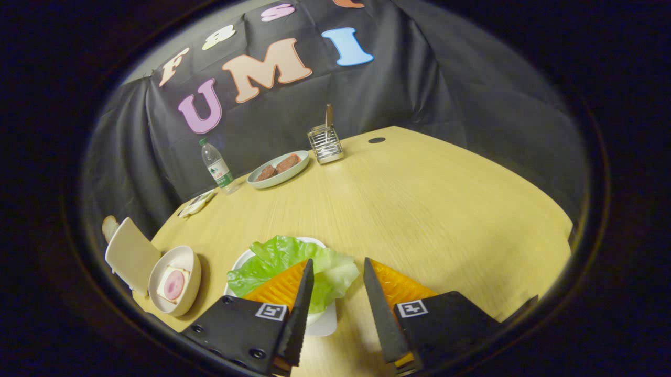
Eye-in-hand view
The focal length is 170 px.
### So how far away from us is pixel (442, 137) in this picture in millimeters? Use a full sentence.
Pixel (442, 137) sits 730 mm from the camera.

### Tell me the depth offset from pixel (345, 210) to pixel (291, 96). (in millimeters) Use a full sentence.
The depth gap between pixel (345, 210) and the farther pixel (291, 96) is 377 mm.

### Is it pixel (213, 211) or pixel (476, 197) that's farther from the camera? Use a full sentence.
Of pixel (213, 211) and pixel (476, 197), the one farther from the camera is pixel (213, 211).

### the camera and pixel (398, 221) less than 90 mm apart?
nope

